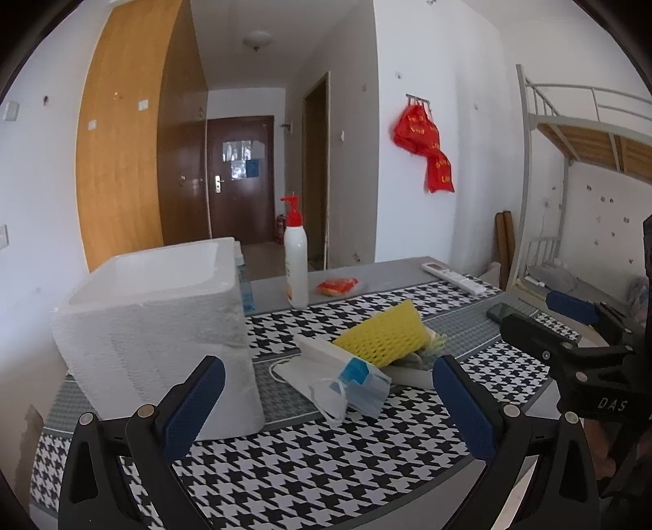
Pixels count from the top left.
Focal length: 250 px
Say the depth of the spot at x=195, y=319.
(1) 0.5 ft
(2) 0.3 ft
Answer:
(1)
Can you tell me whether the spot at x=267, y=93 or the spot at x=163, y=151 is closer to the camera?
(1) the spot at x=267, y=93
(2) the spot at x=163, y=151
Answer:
(2)
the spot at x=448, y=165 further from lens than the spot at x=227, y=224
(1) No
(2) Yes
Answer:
(1)
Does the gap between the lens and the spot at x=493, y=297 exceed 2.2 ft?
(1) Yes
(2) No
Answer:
(2)
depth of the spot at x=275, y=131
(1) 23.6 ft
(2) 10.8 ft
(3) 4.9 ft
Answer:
(2)
